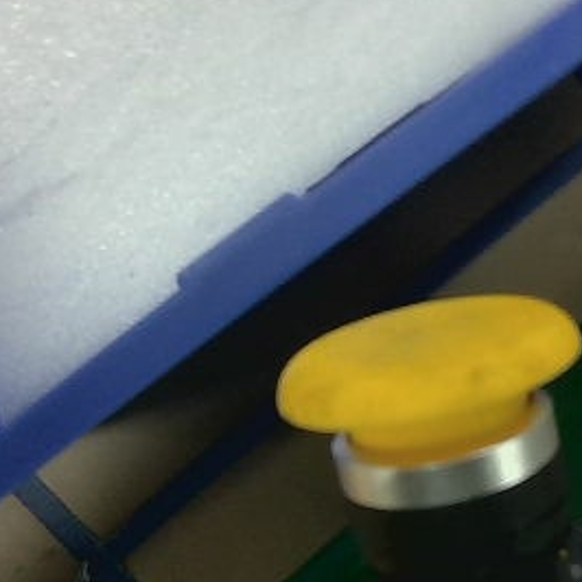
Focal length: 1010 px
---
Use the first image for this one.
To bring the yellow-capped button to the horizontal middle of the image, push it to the left.
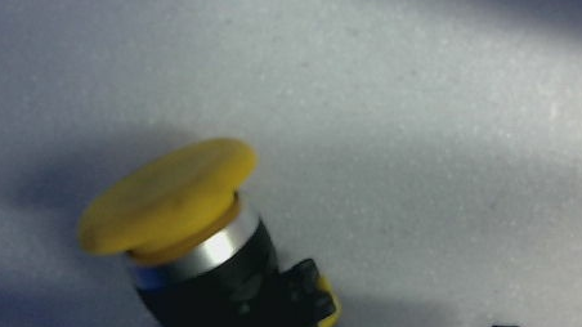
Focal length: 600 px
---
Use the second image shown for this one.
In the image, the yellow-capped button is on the left.
